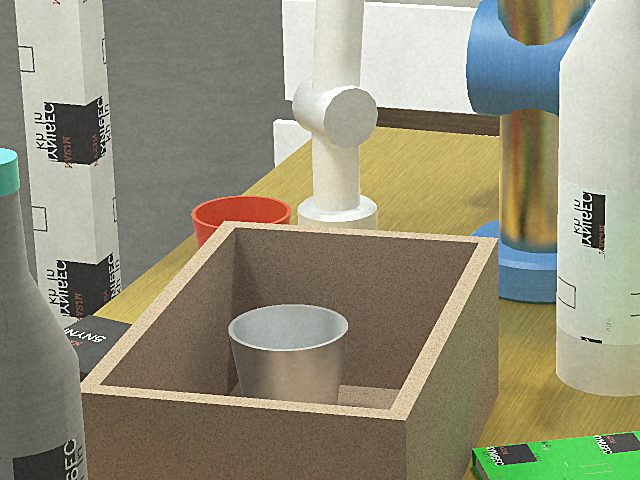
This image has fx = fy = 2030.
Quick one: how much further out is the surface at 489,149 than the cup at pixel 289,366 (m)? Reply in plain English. It's 0.65 meters deeper.
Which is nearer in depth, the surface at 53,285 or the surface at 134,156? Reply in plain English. The closer one is the surface at 53,285.
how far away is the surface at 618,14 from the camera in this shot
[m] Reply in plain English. Estimated at 1.38 meters.
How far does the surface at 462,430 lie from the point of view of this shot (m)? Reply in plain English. It's 1.33 meters away.
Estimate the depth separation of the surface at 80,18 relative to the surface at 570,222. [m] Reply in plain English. Depth difference is 1.48 meters.
